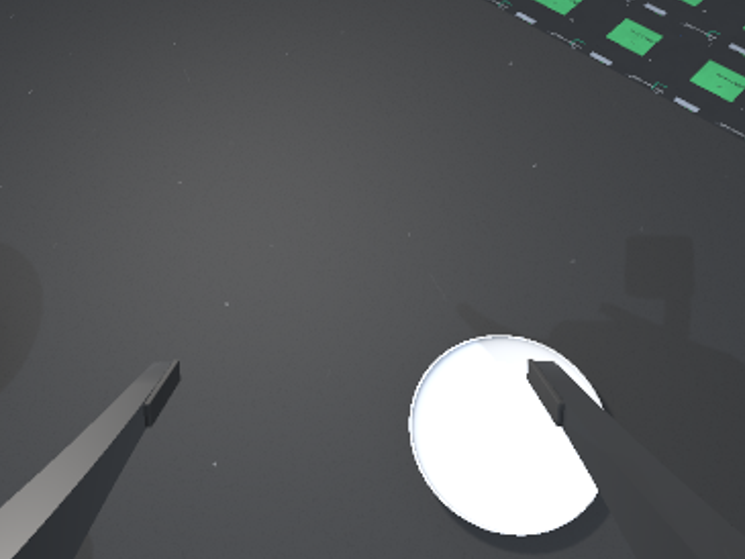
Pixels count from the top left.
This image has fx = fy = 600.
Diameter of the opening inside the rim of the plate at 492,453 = 129 millimeters
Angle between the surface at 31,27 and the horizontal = 0 degrees
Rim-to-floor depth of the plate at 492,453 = 10 millimeters
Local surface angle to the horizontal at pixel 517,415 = 0 degrees
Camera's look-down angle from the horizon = 64 degrees
